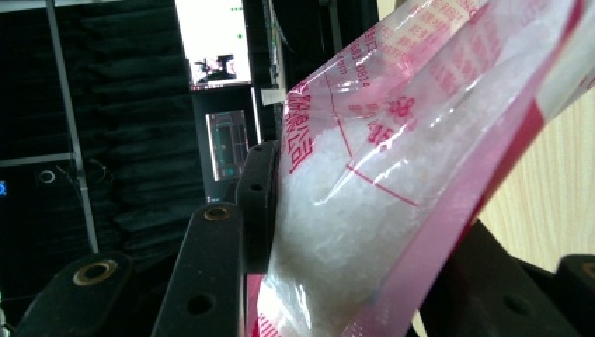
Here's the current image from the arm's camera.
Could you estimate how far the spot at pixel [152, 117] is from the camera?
Approx. 1.90 metres

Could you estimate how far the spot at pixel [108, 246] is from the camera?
Approx. 1.96 metres

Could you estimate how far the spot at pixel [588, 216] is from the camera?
Approx. 0.22 metres

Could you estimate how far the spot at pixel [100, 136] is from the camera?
Approx. 1.91 metres

